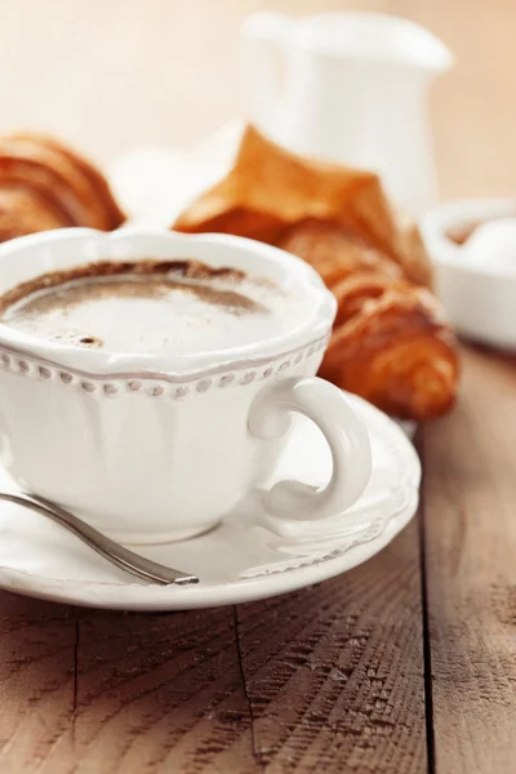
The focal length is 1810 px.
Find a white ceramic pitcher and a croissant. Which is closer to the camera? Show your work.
White ceramic pitcher: pixel (348, 93), depth: about 78.3 cm
Croissant: pixel (378, 327), depth: about 66.8 cm
Comparison: 66.8 < 78.3
Answer: croissant
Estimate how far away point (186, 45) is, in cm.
105.8
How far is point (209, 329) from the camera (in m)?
0.547
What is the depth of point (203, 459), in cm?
52.7
